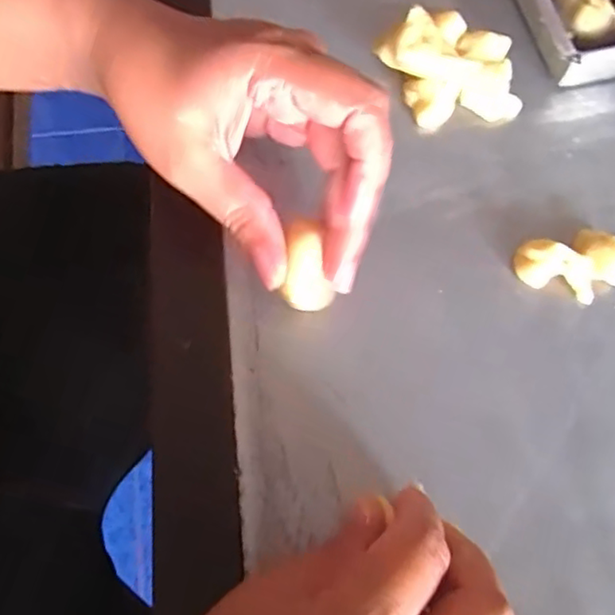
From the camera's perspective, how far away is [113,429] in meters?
0.40

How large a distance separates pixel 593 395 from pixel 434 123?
0.17 metres

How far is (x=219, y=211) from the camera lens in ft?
0.89

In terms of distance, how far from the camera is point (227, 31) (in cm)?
24.9

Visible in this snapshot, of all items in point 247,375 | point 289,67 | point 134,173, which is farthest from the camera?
point 134,173

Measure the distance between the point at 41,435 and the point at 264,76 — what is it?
273 millimetres

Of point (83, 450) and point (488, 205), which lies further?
point (83, 450)

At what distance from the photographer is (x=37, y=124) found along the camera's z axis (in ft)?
2.74

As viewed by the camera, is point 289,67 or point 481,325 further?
point 481,325

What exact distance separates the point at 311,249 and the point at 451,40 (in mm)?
162

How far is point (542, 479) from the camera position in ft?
0.92

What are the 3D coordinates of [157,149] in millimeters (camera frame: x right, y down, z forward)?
(-63, -66, 264)

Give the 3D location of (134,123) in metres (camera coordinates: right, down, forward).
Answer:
(-0.073, -0.077, 0.264)

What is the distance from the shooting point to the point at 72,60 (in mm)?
279

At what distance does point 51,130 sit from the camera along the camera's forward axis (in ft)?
2.74

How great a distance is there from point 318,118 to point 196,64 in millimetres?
53

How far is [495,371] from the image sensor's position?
0.977ft

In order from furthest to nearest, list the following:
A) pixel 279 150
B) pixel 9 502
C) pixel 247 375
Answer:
pixel 9 502
pixel 279 150
pixel 247 375

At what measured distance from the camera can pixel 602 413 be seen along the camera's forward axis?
293 millimetres

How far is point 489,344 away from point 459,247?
5.3cm

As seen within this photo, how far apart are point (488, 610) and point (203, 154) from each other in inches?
7.86

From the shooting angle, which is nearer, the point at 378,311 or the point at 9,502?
the point at 378,311

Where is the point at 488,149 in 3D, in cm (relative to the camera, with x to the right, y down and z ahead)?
(9.8, -8.6, 34.4)
